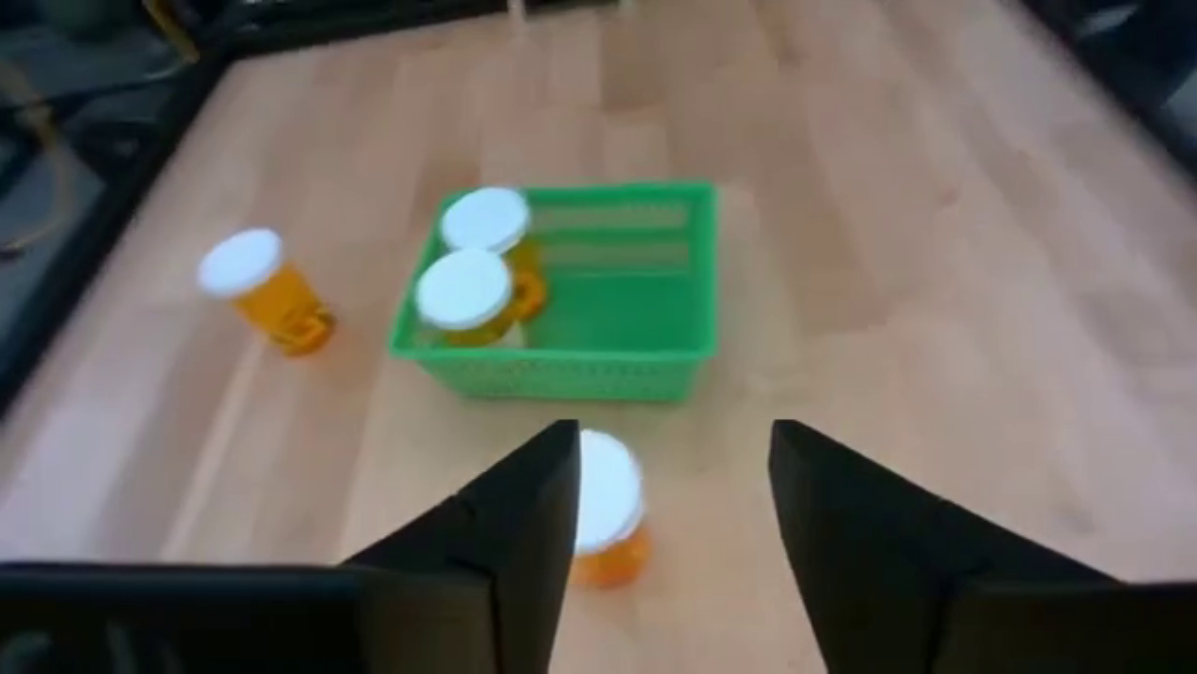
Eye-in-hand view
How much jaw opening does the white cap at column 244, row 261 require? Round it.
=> 5 cm
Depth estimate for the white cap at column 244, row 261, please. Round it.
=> 32 cm
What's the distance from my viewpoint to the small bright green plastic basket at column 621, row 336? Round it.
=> 34 cm
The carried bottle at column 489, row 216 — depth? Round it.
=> 31 cm
